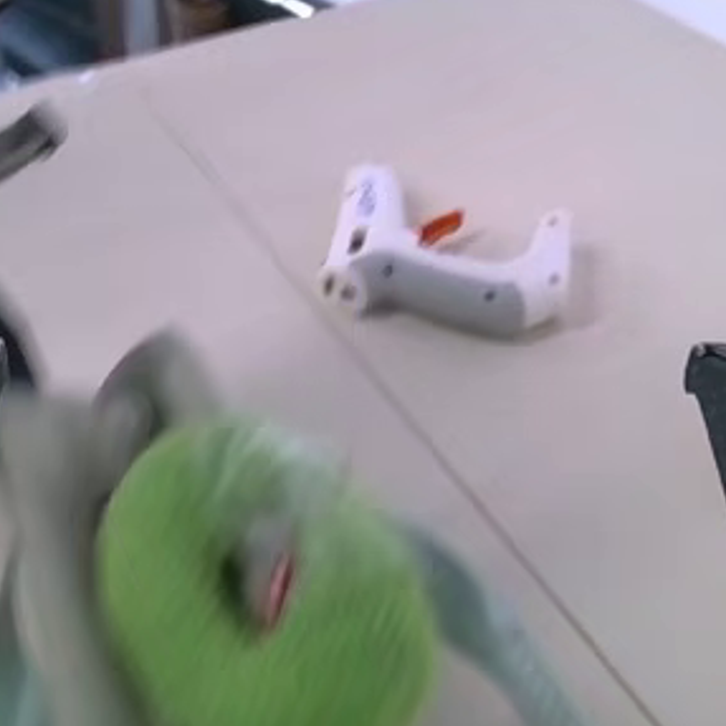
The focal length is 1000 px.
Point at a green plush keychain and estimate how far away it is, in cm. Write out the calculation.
Pixel: (266, 610)
Edges: (147, 711), (367, 507)
Apparent size = sqrt((367 - 147)^2 + (711 - 507)^2) = 300 px
Physical size: about 5.8 cm
Distance = focal length * physical size / apparent size = 1000 * 5.8 / 300 = 19.3 cm
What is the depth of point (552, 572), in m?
0.380
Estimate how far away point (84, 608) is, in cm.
21.1
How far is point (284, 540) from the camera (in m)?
0.199
